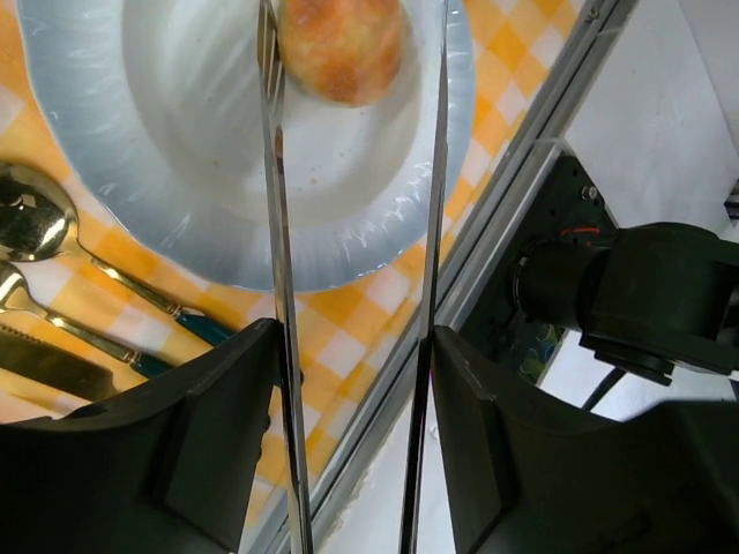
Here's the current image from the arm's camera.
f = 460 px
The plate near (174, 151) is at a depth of 7.8 inches.
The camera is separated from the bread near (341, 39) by 8.1 inches.
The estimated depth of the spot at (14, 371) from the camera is 7.7 inches.
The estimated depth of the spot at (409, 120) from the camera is 9.9 inches.
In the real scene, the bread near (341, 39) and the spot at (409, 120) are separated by 2.4 inches, point to point.
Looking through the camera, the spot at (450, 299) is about 12.9 inches away.
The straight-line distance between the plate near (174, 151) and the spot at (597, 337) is 9.9 inches.
